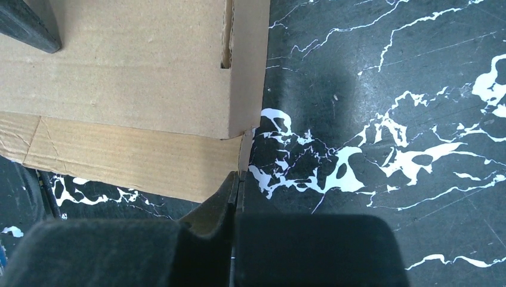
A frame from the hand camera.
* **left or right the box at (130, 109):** Left.
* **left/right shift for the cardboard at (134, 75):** 2in left.
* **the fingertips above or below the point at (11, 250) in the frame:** Above.
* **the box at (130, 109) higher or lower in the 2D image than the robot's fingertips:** Higher.
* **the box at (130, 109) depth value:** 5in.
